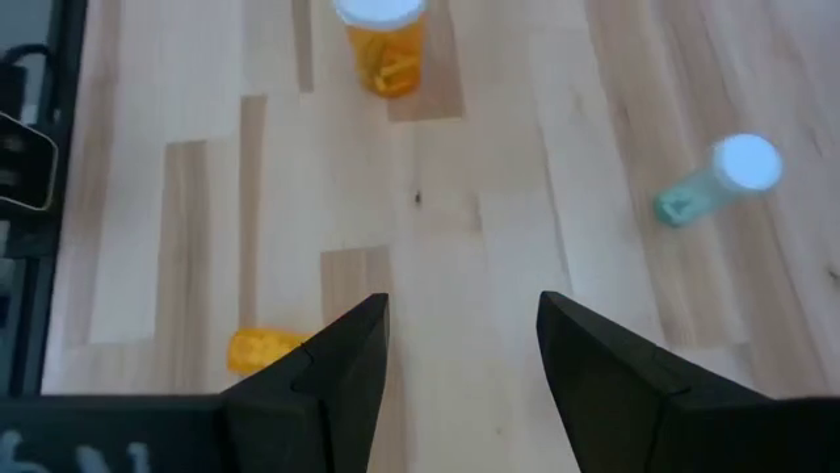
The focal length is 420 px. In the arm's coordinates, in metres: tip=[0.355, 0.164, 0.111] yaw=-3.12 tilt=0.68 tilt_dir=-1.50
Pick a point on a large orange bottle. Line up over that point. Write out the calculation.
Large orange bottle: pixel (381, 38)
Where the gripper would land: (455, 343)
Offset right in the picture: about -0.035 m
Offset up in the picture: about 0.141 m
Picture right, in the arm's axes = (cos(yaw), sin(yaw)) = (cos(-3.12), sin(-3.12)) = (-1.000, -0.022)
Picture up, in the arm's axes = (-sin(yaw), cos(yaw)) = (0.022, -1.000)
Move = offset right * picture right + offset up * picture up = -0.035 * (-1.000, -0.022) + 0.141 * (0.022, -1.000) = (0.038, -0.140) m
New position = tip + move = (0.355, 0.164) + (0.038, -0.140) = (0.393, 0.024) m
Length of the move = sqrt(0.038^2 + (-0.140)^2) = 0.145 m
Lined up before the move (within 0.02 m)? 0.145 >= 0.02, so no
